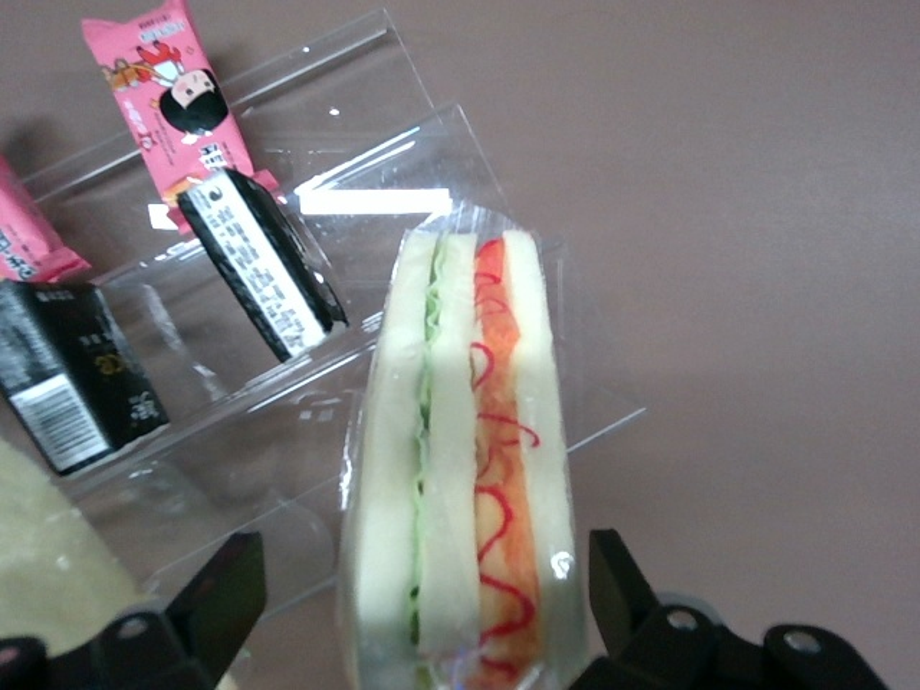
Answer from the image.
The fingertips will meet the small black packet @ column 75, row 384 after a gripper-frame move of 5.3 inches left, 1.3 inches up and 2.1 inches forward.
The off-center distance of the sandwich @ column 462, row 592 from the gripper centerline is 0.4 inches right.
